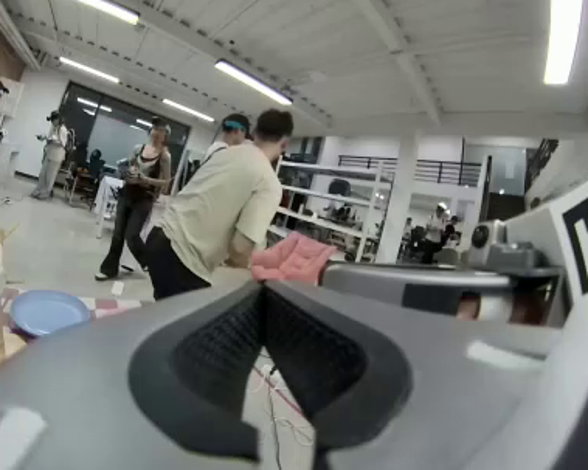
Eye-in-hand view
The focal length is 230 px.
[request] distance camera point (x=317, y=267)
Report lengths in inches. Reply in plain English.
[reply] The estimated depth of point (x=317, y=267) from the camera is 94.3 inches.
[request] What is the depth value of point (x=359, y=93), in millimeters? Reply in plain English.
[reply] The estimated depth of point (x=359, y=93) from the camera is 2886 millimeters.
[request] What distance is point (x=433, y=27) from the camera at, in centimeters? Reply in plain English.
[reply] The camera sees point (x=433, y=27) at a depth of 134.7 centimeters.
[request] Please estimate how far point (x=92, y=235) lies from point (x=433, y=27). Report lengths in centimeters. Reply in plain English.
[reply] The Euclidean distance from point (x=92, y=235) to point (x=433, y=27) measures 442.2 centimeters.
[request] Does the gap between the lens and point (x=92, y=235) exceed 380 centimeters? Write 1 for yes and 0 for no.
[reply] 0
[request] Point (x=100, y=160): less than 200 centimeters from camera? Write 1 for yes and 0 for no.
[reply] 0
